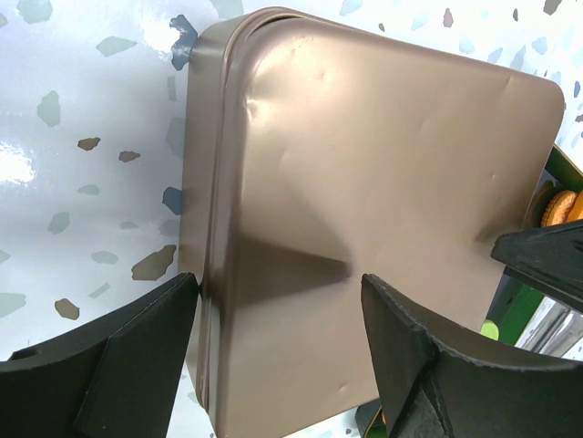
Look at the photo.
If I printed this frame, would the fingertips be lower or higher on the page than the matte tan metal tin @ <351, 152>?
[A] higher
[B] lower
[B]

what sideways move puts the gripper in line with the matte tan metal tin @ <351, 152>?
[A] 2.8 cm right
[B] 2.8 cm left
[A]

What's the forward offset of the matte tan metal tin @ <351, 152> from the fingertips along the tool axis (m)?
0.026 m

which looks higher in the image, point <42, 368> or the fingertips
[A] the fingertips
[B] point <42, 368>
[A]

